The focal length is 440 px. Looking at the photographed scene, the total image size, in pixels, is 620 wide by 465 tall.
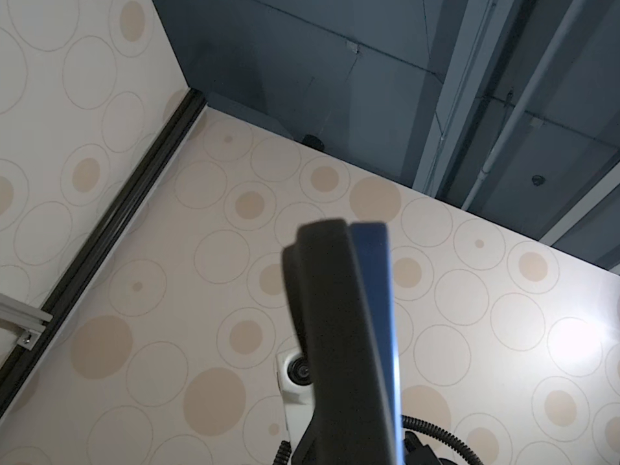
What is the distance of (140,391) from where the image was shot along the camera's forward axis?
76.7cm

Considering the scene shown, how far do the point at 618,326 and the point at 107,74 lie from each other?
98.7 centimetres

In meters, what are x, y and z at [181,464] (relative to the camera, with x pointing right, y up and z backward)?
(-0.204, -0.354, -0.717)

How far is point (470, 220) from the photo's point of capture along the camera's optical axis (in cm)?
84.6

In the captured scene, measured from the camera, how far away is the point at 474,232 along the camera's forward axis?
2.738 feet

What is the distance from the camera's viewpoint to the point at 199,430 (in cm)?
73.4

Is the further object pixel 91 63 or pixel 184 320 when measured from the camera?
pixel 184 320

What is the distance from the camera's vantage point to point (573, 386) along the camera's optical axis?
0.707 metres

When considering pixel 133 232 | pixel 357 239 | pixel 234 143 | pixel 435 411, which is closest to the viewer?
pixel 357 239

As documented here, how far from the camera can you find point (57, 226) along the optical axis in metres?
0.790

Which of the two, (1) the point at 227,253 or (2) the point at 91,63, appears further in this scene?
(1) the point at 227,253

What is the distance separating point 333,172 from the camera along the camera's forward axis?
2.989 ft

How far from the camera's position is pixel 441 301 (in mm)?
786

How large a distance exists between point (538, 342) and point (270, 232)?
1.779 ft

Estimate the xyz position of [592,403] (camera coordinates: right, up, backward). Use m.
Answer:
(0.501, -0.284, -0.692)

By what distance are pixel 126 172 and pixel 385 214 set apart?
0.500m

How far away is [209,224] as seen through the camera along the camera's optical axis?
88.4 cm

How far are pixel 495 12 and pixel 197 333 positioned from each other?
7.352ft

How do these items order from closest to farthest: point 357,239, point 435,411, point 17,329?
point 357,239 < point 435,411 < point 17,329

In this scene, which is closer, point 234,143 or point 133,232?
point 133,232

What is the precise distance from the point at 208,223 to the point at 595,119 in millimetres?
2834

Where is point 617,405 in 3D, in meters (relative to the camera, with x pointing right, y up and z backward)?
(0.547, -0.287, -0.687)

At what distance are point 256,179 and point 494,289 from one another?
0.514 m
